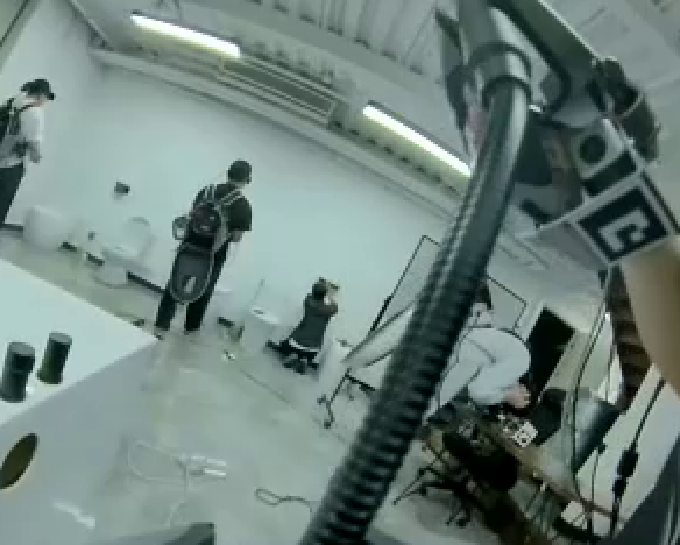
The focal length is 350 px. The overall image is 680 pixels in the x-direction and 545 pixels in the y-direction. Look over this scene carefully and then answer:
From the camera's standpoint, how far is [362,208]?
404.5 cm

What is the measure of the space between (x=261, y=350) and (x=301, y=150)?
2.239 metres

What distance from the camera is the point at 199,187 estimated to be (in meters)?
3.732

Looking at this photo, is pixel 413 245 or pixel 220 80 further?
pixel 413 245

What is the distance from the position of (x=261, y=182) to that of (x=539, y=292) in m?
3.748

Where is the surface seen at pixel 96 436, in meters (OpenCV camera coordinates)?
(-0.558, 0.360, 0.624)

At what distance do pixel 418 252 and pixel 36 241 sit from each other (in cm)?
373.6

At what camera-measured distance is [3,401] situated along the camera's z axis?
31.3 cm

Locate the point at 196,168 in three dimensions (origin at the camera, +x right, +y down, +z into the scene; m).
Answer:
(-1.542, -1.199, 3.724)

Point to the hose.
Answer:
(397, 387)

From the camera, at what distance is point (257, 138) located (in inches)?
150.98

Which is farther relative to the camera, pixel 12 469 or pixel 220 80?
pixel 220 80

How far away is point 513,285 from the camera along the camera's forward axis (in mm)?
4429

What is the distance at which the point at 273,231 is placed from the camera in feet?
12.714

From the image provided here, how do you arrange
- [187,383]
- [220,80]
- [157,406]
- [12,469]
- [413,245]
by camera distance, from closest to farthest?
[12,469] → [157,406] → [187,383] → [220,80] → [413,245]

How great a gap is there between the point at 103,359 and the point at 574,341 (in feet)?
18.511

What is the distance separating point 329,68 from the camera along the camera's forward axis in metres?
3.027

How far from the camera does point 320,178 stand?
3959 mm
